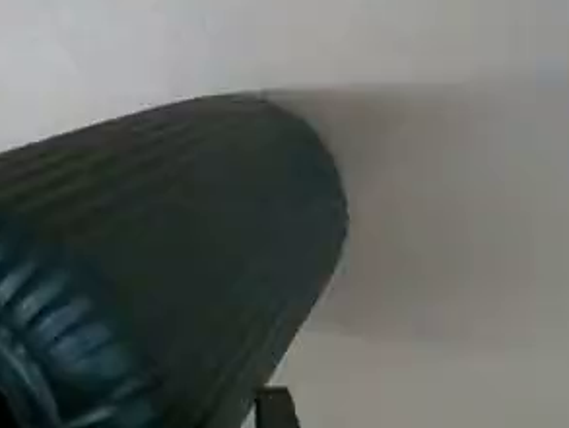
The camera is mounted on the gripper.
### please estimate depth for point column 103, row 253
About 0.138 m.

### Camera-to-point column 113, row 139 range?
0.195 m or so.

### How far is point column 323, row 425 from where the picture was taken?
About 0.329 m.

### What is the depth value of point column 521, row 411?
0.304 m.

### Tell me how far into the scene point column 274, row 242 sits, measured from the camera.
Maybe 0.217 m.

